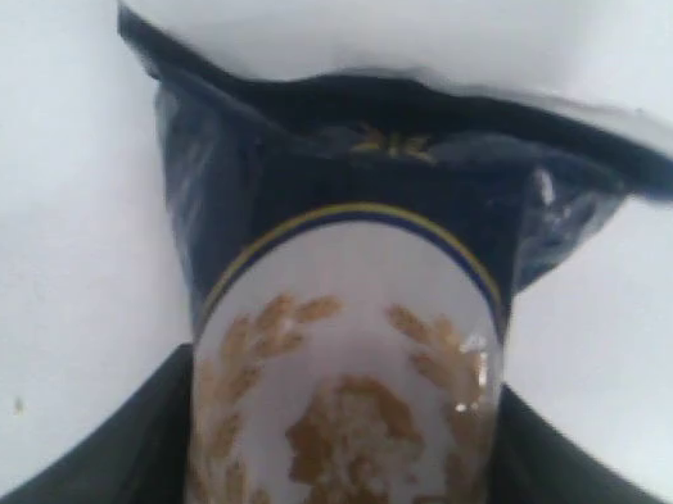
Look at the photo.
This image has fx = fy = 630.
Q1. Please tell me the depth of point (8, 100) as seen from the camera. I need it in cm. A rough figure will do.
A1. 13 centimetres

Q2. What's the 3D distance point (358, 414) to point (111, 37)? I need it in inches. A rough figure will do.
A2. 4 inches

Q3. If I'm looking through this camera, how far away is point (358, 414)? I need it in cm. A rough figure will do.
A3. 9 centimetres

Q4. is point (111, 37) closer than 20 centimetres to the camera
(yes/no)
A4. Yes

